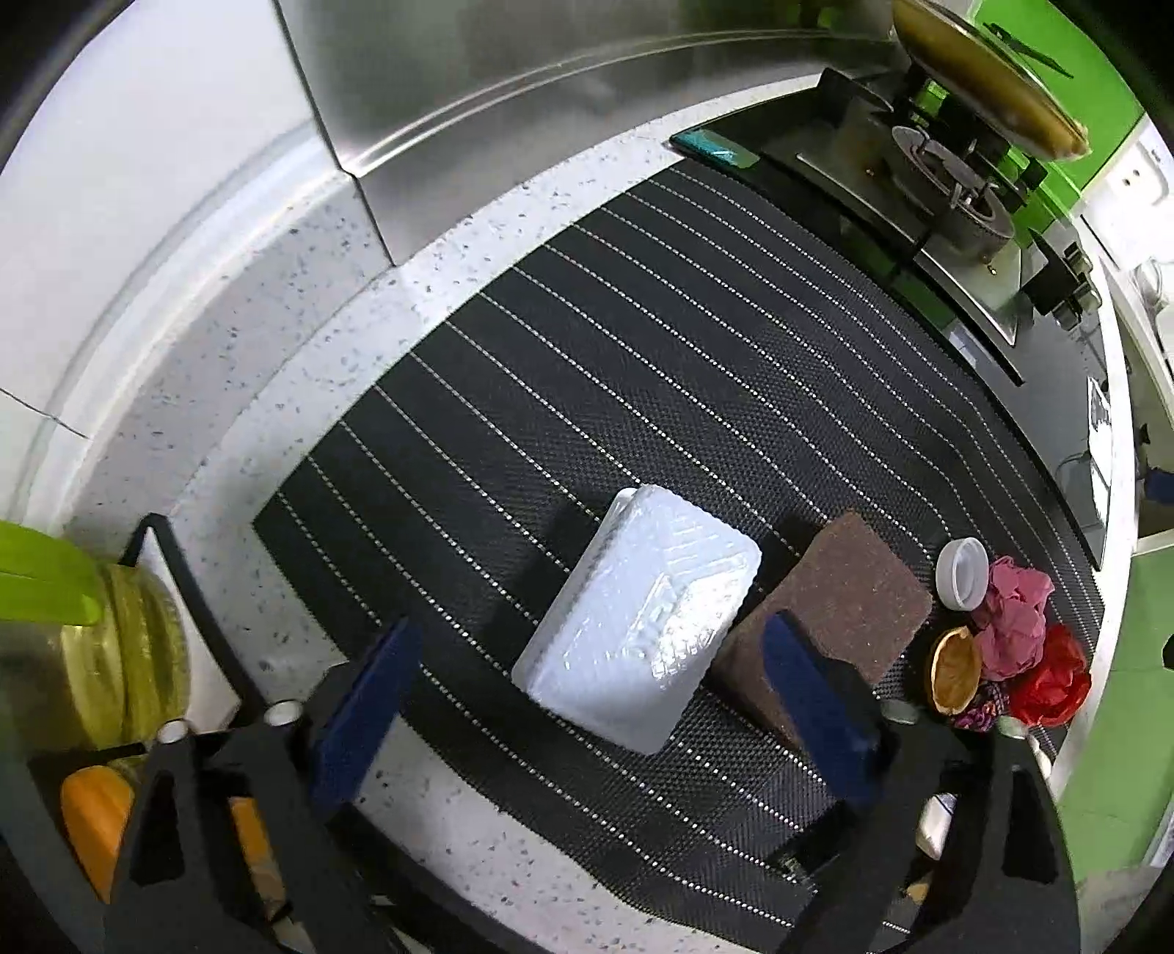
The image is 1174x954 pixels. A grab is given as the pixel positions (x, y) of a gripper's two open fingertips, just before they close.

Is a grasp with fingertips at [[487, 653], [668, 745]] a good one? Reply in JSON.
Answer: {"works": true}

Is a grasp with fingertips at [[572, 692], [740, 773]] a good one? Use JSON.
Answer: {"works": false, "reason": "finger_hits_object"}

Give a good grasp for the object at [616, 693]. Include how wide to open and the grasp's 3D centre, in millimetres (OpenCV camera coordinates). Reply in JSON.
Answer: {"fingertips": [[539, 559], [721, 660]], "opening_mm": 68, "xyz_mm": [13, 37, 138]}

